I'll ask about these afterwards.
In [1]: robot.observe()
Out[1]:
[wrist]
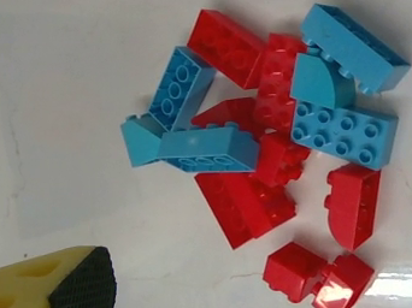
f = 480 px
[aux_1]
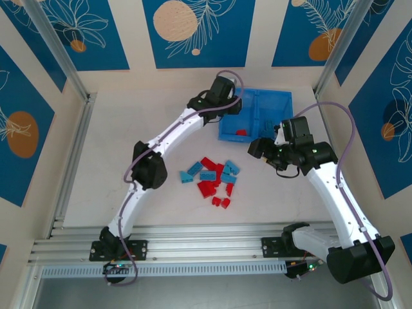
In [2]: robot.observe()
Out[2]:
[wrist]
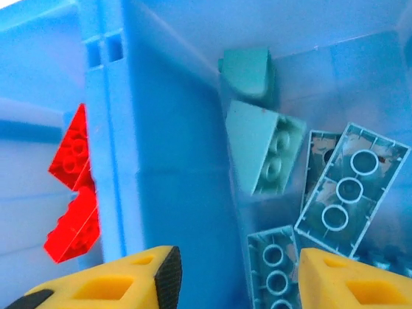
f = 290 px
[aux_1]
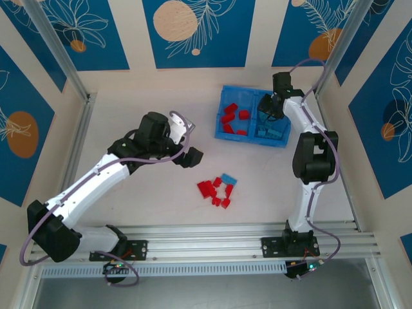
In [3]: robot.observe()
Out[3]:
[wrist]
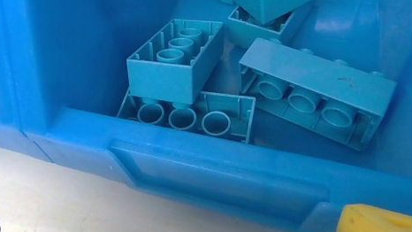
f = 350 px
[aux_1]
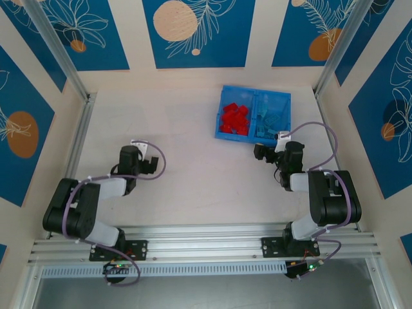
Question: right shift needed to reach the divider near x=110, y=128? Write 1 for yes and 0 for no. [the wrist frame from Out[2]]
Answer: 0

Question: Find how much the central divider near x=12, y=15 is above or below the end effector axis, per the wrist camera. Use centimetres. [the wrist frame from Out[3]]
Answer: 4.3 cm up

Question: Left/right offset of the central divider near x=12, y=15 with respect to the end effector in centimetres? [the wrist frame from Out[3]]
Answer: 5.3 cm to the left

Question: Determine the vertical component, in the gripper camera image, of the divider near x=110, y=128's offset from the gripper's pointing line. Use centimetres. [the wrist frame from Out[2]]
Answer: 3.0 cm up

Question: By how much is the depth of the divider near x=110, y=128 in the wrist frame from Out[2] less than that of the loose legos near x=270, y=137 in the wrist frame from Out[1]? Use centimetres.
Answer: 19.7 cm

